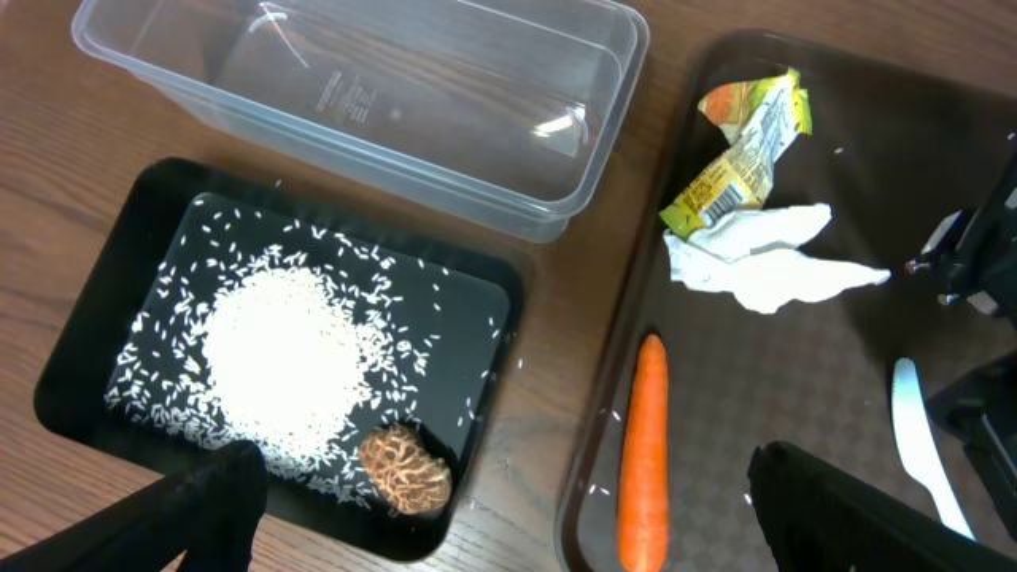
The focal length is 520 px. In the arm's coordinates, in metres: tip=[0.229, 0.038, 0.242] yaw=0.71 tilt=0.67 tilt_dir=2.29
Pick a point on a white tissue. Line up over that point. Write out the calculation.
White tissue: pixel (739, 259)
Spot straight below the gripper: (515, 417)
Offset right in the image ≈ 0.141 m
Offset up in the image ≈ 0.099 m
Image right, in the arm's axes = (cos(yaw), sin(yaw)) = (cos(0.71), sin(0.71)) = (0.758, 0.652)
Image up, in the arm's axes = (-sin(yaw), cos(yaw)) = (-0.652, 0.758)
Move = offset right · image right + offset up · image up = 0.141 · (0.758, 0.652) + 0.099 · (-0.652, 0.758) = (0.042, 0.167) m
Target = tip + move = (0.229, 0.038) + (0.042, 0.167) = (0.271, 0.205) m
Distance to move = √(0.042² + 0.167²) = 0.172 m
Lined up before moving (within 0.02 m)? 0.172 ≥ 0.02, so no
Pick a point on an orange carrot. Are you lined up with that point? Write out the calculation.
Orange carrot: pixel (644, 455)
Spot straight below the gripper: (515, 417)
Offset right in the image ≈ 0.079 m
Offset up in the image ≈ -0.022 m
Image right, in the arm's axes = (cos(yaw), sin(yaw)) = (cos(0.71), sin(0.71)) = (0.758, 0.652)
Image up, in the arm's axes = (-sin(yaw), cos(yaw)) = (-0.652, 0.758)
Move = offset right · image right + offset up · image up = 0.079 · (0.758, 0.652) + (-0.022) · (-0.652, 0.758) = (0.074, 0.035) m
Target = tip + move = (0.229, 0.038) + (0.074, 0.035) = (0.303, 0.073) m
Distance to move = √(0.074² + 0.035²) = 0.082 m
Lined up (within 0.02 m)? 0.082 ≥ 0.02, so no
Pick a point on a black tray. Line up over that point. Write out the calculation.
Black tray: pixel (404, 539)
Spot straight below the gripper: (515, 417)
Offset right in the image ≈ -0.068 m
Offset up in the image ≈ -0.075 m
Image right, in the arm's axes = (cos(yaw), sin(yaw)) = (cos(0.71), sin(0.71)) = (0.758, 0.652)
Image up, in the arm's axes = (-sin(yaw), cos(yaw)) = (-0.652, 0.758)
Move = offset right · image right + offset up · image up = -0.068 · (0.758, 0.652) + (-0.075) · (-0.652, 0.758) = (-0.003, -0.101) m
Target = tip + move = (0.229, 0.038) + (-0.003, -0.101) = (0.226, -0.063) m
Distance to move = √((-0.003)² + (-0.101)²) = 0.101 m
Lined up before moving (within 0.02 m)? 0.101 ≥ 0.02, so no
